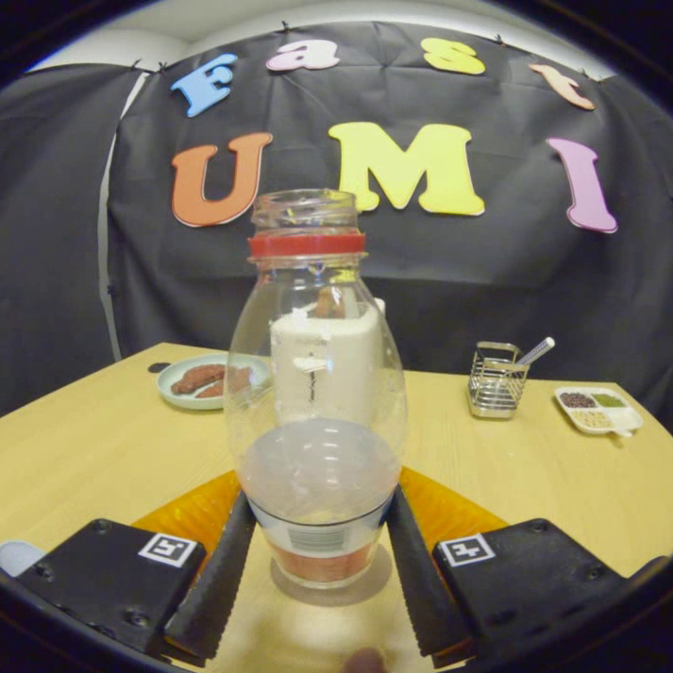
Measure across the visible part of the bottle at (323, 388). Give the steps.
Physical size ≈ 5.7 cm
Edges: (226, 392), (403, 385)
Apparent size = √((403 - 226)² + (392 - 385)²) = 177 px
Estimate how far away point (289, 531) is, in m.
0.099
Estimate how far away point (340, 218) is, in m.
0.083
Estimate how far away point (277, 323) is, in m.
0.085
